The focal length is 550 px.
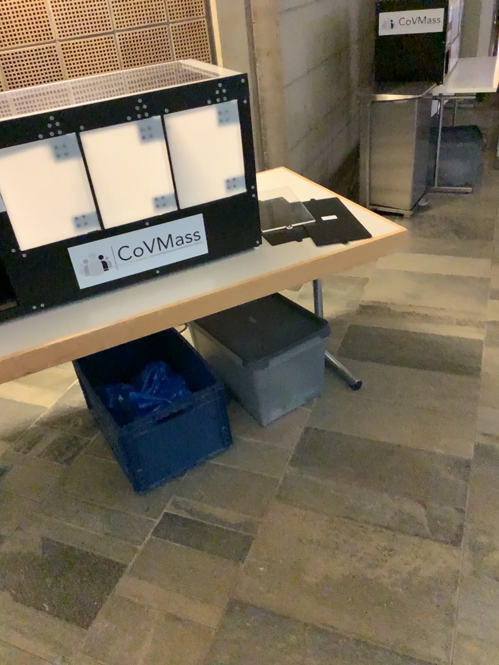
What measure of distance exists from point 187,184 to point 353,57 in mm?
3787

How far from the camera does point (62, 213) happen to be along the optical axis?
1474mm

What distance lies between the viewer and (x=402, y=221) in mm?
3621

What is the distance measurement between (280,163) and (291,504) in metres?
2.23

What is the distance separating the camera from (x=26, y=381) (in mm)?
2527

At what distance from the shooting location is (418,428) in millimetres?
2055

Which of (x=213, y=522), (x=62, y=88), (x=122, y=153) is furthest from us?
(x=213, y=522)

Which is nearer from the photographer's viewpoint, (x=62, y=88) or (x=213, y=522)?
(x=62, y=88)

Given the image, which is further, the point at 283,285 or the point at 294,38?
the point at 294,38

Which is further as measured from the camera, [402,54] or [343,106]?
[343,106]

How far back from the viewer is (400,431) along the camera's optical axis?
81.0 inches

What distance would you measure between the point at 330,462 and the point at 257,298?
68 cm

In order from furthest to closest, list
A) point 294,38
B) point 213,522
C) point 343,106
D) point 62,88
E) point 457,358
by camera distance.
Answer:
point 343,106 → point 294,38 → point 457,358 → point 213,522 → point 62,88

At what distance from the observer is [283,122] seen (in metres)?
3.44

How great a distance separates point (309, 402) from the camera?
224cm

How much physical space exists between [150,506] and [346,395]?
0.89 metres

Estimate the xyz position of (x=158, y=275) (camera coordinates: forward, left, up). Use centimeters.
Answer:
(172, 28, 15)

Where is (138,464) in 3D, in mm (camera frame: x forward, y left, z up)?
(1893, 378, -478)

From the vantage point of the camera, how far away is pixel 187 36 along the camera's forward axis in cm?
256

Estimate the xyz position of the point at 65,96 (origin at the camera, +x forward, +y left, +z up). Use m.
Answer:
(1.61, 0.53, 0.67)

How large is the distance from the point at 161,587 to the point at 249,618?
0.92 ft

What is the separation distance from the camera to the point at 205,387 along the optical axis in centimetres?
206

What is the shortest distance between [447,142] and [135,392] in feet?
10.1
